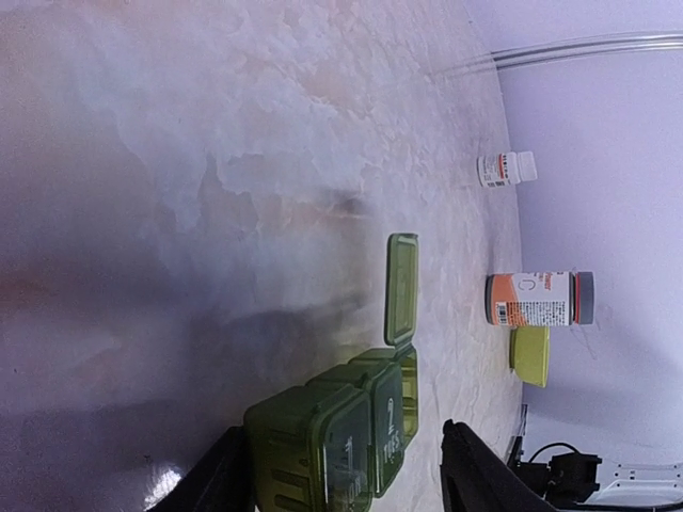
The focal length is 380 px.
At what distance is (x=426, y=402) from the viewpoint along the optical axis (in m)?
0.21

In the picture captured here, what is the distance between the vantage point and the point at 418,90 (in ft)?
0.77

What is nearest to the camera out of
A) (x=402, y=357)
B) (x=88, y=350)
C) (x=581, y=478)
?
(x=88, y=350)

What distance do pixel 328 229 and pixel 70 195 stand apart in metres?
0.09

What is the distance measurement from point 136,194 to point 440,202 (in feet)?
0.68

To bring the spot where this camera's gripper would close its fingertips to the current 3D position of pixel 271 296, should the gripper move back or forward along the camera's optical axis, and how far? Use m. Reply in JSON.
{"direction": "forward", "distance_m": 0.018}

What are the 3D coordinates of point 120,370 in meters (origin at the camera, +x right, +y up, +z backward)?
(-0.049, -0.025, -0.070)

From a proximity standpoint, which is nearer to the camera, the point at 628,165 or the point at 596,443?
the point at 628,165

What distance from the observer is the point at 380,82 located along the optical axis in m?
0.18

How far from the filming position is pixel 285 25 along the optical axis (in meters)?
0.12

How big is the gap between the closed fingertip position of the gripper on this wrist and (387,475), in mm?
23

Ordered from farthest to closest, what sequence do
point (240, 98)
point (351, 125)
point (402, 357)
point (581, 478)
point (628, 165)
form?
point (628, 165) → point (581, 478) → point (351, 125) → point (402, 357) → point (240, 98)

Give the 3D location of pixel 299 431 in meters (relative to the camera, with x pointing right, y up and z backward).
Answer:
(-0.009, -0.038, -0.076)

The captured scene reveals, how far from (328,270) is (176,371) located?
6.9 cm

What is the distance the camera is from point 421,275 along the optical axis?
0.21m

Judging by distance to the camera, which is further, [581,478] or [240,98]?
[581,478]

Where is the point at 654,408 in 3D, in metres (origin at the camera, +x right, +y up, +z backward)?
(0.642, -0.311, -0.545)

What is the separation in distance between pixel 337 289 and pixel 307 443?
7.3 centimetres

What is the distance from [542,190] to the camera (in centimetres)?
67.1

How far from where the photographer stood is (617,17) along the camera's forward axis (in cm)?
45.6

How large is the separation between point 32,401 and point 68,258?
3.0 cm

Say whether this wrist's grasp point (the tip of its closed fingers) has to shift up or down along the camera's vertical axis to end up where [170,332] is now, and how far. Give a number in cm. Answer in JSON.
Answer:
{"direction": "up", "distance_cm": 3.3}

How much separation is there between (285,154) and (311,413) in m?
0.08

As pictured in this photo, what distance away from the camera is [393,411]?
4.45 inches

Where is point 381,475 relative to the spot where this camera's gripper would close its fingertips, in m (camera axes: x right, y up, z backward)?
(0.010, -0.015, -0.005)

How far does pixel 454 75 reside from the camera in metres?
0.32

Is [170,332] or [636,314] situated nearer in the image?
[170,332]
